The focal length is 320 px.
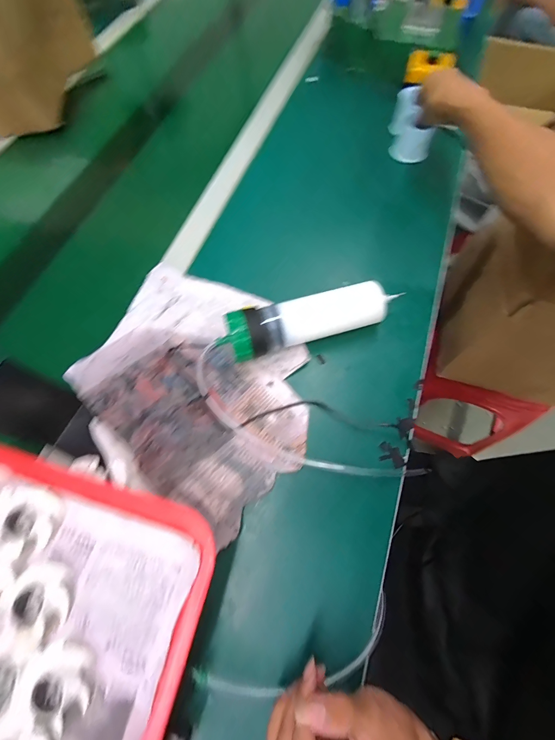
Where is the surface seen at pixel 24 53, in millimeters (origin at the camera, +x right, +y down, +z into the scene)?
(-429, -538, 535)

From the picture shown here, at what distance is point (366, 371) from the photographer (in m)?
0.397

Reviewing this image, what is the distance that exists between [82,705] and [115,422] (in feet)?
0.716

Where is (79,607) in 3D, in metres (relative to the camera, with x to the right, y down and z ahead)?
(-0.141, 0.170, 0.225)

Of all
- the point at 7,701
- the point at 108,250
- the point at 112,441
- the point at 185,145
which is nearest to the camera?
the point at 7,701

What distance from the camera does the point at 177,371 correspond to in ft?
1.276

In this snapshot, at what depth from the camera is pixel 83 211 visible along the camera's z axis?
660 millimetres

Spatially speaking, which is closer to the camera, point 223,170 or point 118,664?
point 118,664

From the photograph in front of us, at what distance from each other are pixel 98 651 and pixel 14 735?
0.053m

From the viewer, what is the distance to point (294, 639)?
0.291 meters

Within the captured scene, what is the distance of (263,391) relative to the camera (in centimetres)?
38.0

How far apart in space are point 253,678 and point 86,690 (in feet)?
0.455

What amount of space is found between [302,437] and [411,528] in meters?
0.198

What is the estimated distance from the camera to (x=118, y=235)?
0.735 m

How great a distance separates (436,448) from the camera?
938 mm

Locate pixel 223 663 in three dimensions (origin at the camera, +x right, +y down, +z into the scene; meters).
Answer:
(-0.047, 0.256, 0.275)

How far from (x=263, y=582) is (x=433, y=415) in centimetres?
96.9

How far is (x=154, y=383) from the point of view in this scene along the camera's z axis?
14.81 inches

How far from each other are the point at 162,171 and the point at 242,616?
1251 millimetres

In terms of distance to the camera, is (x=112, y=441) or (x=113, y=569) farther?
(x=112, y=441)

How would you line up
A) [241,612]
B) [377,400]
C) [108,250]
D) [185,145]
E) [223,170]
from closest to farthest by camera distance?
[241,612] < [377,400] < [223,170] < [108,250] < [185,145]

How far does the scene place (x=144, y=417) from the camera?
35.1 cm

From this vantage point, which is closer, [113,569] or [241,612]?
[113,569]
